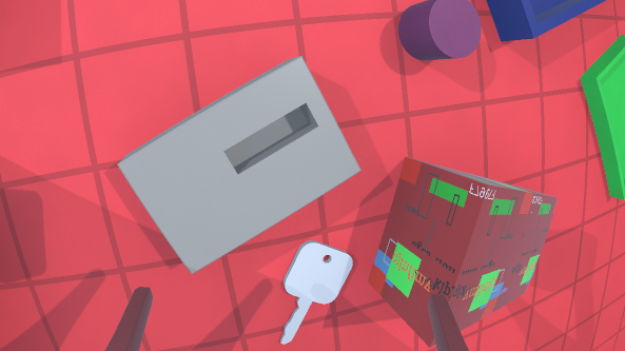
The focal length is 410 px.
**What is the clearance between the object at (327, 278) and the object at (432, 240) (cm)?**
1.2

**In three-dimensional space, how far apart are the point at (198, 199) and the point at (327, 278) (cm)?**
7.3

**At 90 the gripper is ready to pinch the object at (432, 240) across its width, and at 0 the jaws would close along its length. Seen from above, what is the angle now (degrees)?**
13

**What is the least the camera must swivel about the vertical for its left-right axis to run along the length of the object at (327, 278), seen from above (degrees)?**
64

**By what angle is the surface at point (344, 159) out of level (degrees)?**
0

